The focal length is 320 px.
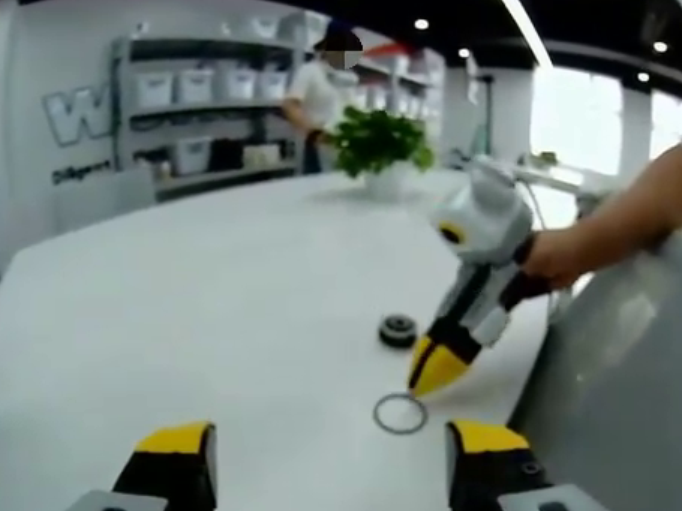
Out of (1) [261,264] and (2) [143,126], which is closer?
(1) [261,264]

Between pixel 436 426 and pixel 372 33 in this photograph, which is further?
pixel 372 33

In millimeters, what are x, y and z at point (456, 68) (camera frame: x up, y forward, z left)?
(3208, 4516, -1989)

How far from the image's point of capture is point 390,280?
1.550ft

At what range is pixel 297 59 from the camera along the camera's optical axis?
2.296 meters

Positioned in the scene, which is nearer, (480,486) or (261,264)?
(480,486)

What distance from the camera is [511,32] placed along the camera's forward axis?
330.1 centimetres

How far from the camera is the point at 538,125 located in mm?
4081

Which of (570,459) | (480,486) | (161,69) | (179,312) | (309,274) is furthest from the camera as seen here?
(161,69)

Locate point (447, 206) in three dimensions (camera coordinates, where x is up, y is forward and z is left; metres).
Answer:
(0.040, 0.245, -0.085)

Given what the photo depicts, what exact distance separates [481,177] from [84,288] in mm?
606

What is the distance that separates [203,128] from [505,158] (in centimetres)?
448.2

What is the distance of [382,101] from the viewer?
140.52 inches

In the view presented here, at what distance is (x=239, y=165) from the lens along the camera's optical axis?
239.3 cm

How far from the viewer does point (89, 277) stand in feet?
1.535

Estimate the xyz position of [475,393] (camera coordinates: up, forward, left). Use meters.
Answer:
(-0.126, 0.258, -0.127)

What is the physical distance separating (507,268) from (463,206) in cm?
6.1

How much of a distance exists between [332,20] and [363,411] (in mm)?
3974

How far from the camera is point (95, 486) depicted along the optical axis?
0.137 m

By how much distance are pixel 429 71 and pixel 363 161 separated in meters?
4.027

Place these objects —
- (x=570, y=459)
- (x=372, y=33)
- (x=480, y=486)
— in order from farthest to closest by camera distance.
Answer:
(x=372, y=33)
(x=570, y=459)
(x=480, y=486)

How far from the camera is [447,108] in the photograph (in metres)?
4.833

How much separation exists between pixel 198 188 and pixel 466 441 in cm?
286.7
